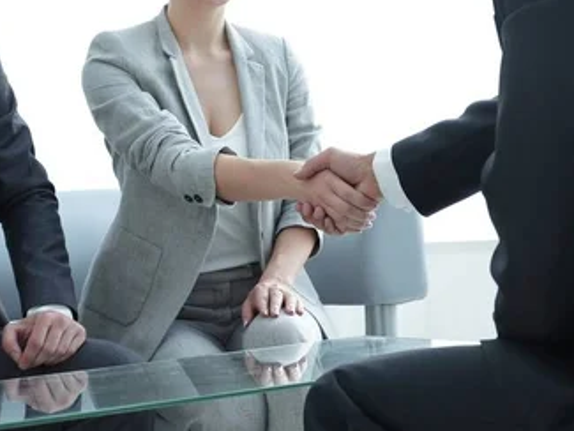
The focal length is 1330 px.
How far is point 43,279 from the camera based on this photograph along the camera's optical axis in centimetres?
244

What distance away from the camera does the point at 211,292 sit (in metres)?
2.64

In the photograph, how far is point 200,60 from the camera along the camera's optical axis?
2.78 m

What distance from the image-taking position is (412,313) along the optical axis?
15.9 feet

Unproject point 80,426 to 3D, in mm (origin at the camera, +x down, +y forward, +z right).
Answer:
(335, 2112, -328)

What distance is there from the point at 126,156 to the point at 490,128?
1.09 m

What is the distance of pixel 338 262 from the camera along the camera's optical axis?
3.15m

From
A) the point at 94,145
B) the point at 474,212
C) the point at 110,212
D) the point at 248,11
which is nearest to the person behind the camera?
the point at 110,212

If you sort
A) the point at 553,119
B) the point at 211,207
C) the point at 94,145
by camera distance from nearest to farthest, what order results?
the point at 553,119 → the point at 211,207 → the point at 94,145

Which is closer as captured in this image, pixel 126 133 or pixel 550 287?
pixel 550 287

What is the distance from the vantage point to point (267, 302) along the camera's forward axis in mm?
2518

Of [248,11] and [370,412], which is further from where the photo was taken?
[248,11]

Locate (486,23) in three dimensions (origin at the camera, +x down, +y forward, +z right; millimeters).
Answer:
(-592, 4149, 615)

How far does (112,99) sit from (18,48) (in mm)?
4667

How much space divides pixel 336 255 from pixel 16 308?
2.48 feet

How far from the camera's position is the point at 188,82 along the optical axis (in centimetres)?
271

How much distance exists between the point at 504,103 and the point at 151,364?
94 cm

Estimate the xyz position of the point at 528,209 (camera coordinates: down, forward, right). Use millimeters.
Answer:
(-7, 1356, 241)

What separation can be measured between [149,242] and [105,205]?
0.57 m

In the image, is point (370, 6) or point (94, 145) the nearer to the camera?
point (370, 6)

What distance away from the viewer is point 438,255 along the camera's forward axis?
455 centimetres

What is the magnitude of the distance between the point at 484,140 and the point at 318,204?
677 mm

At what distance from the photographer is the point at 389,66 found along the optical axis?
454cm
